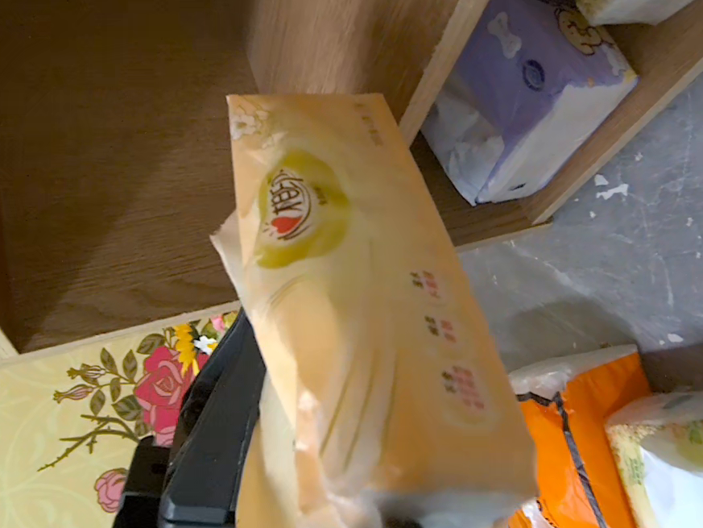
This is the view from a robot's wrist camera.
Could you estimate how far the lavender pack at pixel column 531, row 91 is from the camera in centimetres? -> Roughly 26.0 centimeters.
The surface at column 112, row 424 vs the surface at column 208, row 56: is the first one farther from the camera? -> Yes.
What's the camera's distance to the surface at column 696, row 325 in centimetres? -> Roughly 28.6 centimeters.
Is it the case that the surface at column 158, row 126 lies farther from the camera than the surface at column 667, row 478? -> Yes.
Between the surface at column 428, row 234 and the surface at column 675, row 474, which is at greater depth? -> The surface at column 675, row 474.
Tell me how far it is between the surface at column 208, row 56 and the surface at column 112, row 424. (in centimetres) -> Roughly 53.6 centimeters.
